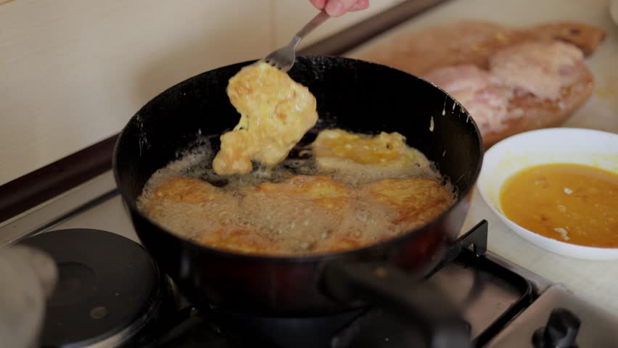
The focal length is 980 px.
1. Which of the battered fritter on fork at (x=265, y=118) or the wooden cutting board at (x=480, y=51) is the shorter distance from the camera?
battered fritter on fork
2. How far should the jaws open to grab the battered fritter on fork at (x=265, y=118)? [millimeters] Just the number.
71
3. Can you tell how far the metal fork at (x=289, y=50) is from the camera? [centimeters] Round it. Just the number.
84
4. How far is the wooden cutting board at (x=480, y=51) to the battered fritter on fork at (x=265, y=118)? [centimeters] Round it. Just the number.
40
